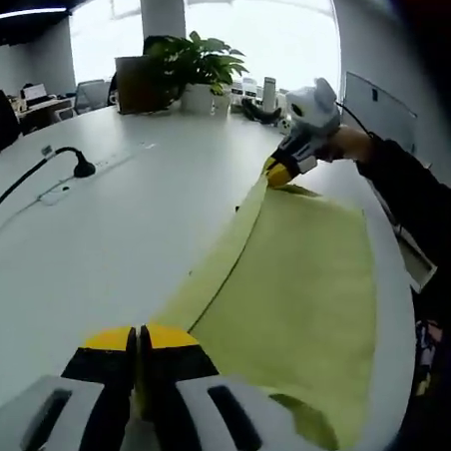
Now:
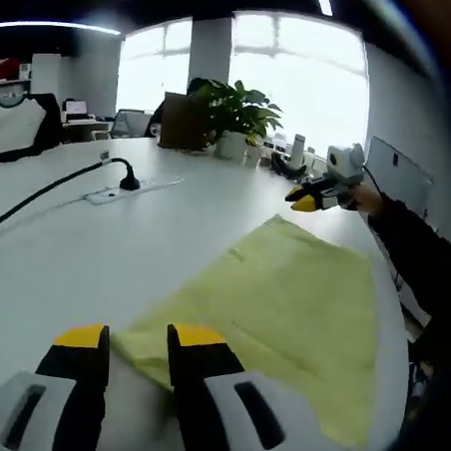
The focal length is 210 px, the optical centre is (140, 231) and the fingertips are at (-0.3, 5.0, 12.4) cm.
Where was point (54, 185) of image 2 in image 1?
[4, 196]
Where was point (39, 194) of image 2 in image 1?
out of view
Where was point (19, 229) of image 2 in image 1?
out of view
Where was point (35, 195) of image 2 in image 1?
out of view
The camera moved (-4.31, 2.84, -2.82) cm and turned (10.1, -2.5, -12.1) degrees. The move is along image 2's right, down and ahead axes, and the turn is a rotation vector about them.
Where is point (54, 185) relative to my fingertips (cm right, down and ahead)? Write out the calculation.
Match in image 1: (4, 196)
Lens distortion: too large to triangulate
Depth ~ 27.8 cm
Right of the camera ~ -12.4 cm
Down from the camera ~ -6.7 cm
From the fingertips = (right, down, depth) - fingertips = (-12.4, -6.7, 27.8) - (-0.3, 5.0, 12.4) = (-12.1, -11.7, 15.4) cm
Would closing now pinch that exact spot? no
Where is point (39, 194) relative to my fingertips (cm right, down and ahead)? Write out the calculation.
Match in image 1: out of view, so can't triangulate
Depth ~ 26.2 cm
Right of the camera ~ -14.0 cm
Down from the camera ~ -5.2 cm
From the fingertips = (right, down, depth) - fingertips = (-14.0, -5.2, 26.2) - (-0.3, 5.0, 12.4) = (-13.7, -10.2, 13.8) cm
Would closing now pinch that exact spot? no
